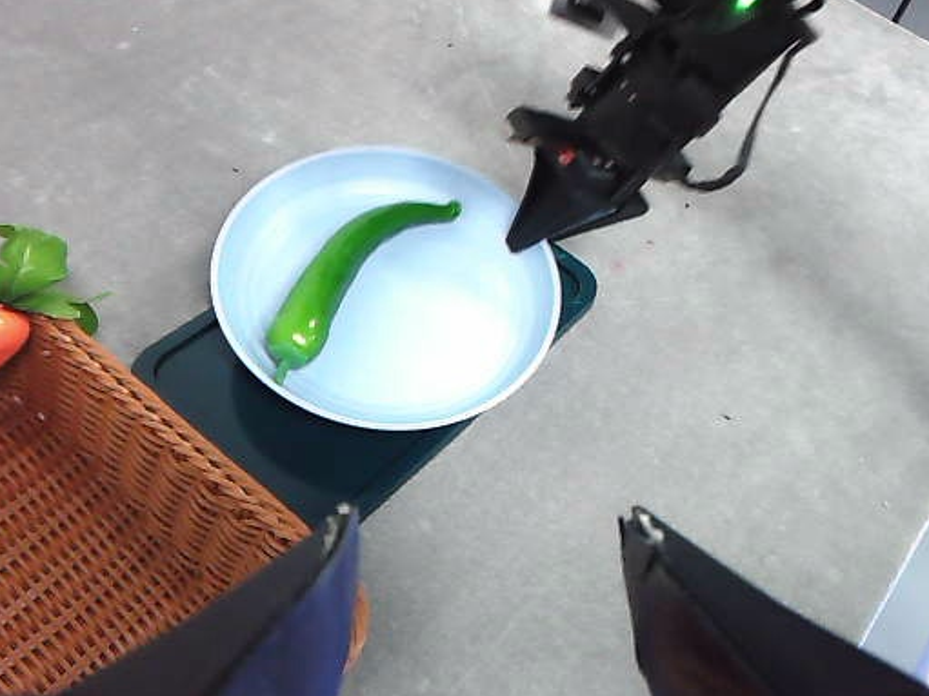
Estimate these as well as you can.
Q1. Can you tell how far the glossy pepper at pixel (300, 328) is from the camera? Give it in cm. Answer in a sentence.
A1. The distance between the lens and the glossy pepper at pixel (300, 328) is 45.7 centimeters.

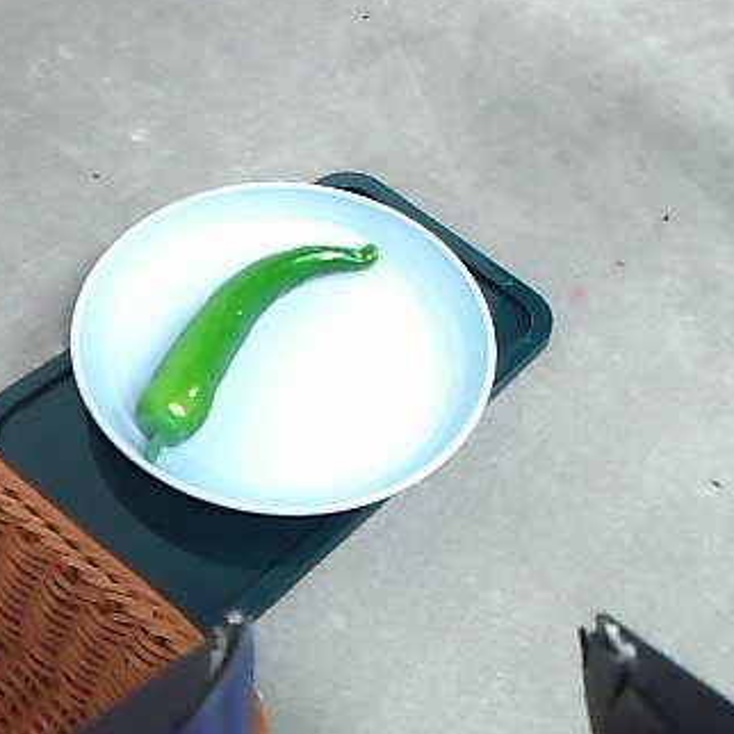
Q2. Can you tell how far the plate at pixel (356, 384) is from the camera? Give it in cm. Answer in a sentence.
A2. The distance between the lens and the plate at pixel (356, 384) is 51.7 centimeters.

